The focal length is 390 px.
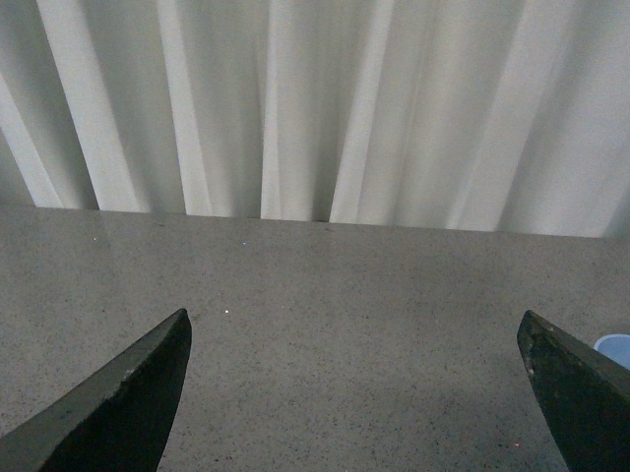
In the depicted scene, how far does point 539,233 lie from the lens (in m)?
0.677

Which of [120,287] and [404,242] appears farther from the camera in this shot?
[404,242]

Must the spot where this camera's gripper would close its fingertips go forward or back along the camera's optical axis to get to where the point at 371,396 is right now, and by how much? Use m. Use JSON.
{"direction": "forward", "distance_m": 0.285}

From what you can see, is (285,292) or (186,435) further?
(285,292)

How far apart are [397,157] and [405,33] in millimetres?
175

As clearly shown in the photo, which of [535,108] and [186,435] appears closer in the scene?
[186,435]

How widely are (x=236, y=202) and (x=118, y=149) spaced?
0.669 feet

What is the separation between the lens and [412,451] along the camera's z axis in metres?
0.340

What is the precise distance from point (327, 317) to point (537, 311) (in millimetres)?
273

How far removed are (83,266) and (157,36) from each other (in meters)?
0.341

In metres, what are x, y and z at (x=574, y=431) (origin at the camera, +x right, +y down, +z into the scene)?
(0.054, 0.039, 0.081)

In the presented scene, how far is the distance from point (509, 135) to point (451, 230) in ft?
0.589

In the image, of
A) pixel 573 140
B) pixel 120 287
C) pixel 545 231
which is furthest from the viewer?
pixel 545 231

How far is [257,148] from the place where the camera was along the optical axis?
652 millimetres

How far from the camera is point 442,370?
417 millimetres

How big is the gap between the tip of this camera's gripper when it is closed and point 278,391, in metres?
0.318

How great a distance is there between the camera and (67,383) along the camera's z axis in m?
0.390

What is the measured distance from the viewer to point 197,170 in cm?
63.3

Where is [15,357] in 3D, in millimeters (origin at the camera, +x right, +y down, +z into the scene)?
(-321, 124, 417)

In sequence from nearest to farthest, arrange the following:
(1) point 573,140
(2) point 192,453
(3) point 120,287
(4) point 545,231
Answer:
(2) point 192,453, (3) point 120,287, (1) point 573,140, (4) point 545,231

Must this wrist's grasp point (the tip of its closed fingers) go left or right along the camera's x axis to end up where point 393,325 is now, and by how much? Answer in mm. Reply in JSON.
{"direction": "right", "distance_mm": 86}

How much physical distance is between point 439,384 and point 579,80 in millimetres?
456

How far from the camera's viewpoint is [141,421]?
7.6 cm

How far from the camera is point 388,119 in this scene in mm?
577

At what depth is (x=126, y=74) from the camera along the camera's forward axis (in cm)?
57.2

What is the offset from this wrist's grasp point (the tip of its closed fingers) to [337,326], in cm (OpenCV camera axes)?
(1.8, 8.0, 36.7)

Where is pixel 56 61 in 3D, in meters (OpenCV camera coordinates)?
(-0.365, -0.255, 0.550)
